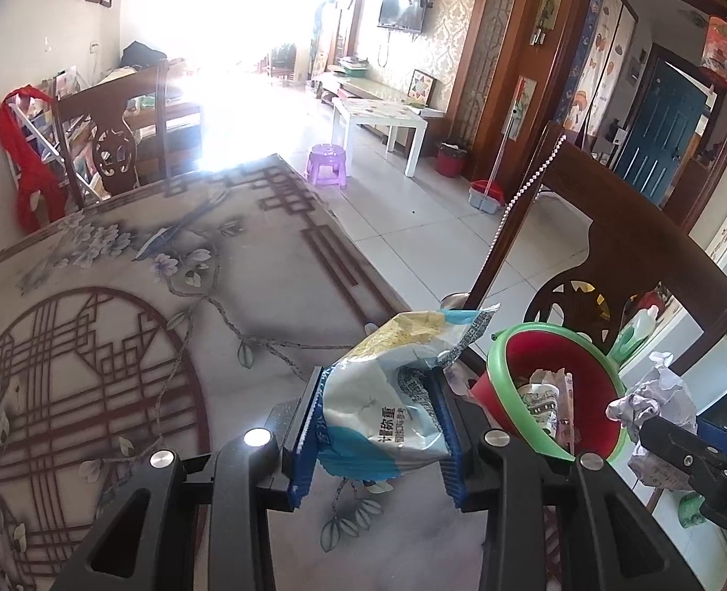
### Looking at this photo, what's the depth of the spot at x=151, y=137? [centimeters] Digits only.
158

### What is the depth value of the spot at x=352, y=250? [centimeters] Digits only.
43

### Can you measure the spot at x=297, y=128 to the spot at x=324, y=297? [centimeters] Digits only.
290

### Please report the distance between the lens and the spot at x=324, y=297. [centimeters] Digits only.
37

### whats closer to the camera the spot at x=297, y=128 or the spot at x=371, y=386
spot at x=371, y=386

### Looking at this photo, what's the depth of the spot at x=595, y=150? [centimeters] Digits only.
244

